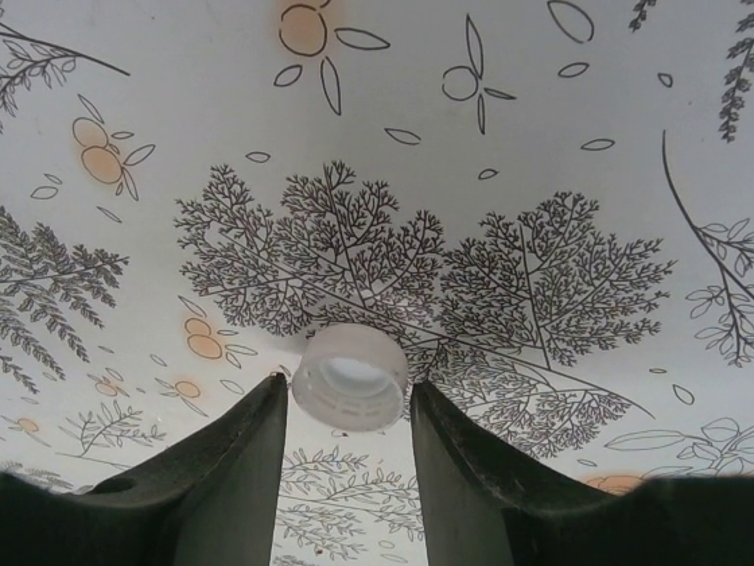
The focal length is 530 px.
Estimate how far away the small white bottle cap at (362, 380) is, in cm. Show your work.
Physical size: about 3.0 cm
Edges: (301, 360), (402, 394)
Size in pixels = sqrt((402 - 301)^2 + (394 - 360)^2) = 107 px
Distance = focal length * physical size / size in pixels = 530 * 3.0 / 107 = 14.9 cm
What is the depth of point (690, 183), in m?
0.104
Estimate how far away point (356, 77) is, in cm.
10.4
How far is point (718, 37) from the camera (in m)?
0.088
